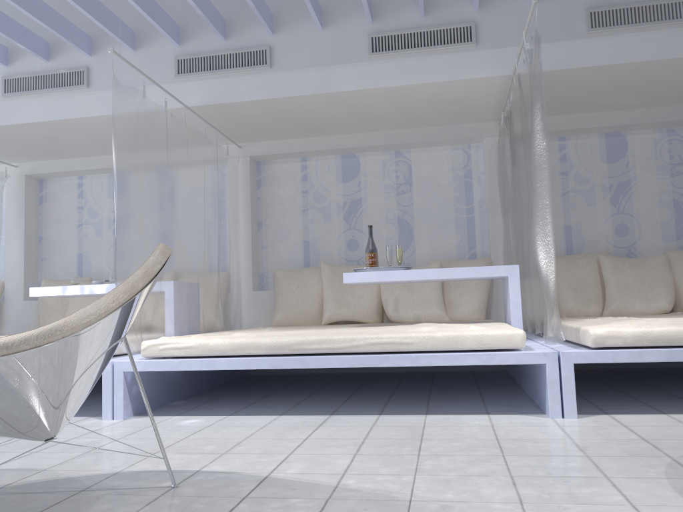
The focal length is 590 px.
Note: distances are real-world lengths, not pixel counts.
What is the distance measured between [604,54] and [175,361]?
3180 millimetres

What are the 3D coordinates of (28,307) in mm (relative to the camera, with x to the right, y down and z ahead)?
(-2876, 475, 5431)

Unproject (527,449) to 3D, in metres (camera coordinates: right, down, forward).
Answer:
(0.67, 0.70, 2.13)

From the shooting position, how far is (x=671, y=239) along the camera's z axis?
4.70 meters

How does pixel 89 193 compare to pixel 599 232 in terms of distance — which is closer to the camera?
pixel 599 232

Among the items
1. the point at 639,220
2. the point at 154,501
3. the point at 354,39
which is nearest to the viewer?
the point at 154,501

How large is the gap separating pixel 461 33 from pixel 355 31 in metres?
0.72

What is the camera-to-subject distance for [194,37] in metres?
4.25

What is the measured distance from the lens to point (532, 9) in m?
2.91

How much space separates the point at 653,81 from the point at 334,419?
3.19m

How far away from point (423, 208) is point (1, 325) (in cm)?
400

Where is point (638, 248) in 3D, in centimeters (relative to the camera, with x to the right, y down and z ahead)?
(238, -6, 474)

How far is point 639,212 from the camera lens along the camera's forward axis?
476 centimetres

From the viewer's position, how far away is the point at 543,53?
3.81m

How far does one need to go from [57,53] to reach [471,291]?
3636 millimetres

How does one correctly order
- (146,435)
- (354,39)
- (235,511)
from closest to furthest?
(235,511) → (146,435) → (354,39)

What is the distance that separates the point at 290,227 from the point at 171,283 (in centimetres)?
165

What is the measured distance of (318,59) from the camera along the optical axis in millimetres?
4075

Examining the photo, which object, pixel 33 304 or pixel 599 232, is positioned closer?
pixel 599 232

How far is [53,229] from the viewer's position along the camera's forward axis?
18.6 feet

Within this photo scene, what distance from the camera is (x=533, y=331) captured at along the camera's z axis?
3.43 metres

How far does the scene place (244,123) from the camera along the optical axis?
15.2 ft

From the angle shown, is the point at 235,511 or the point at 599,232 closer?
the point at 235,511
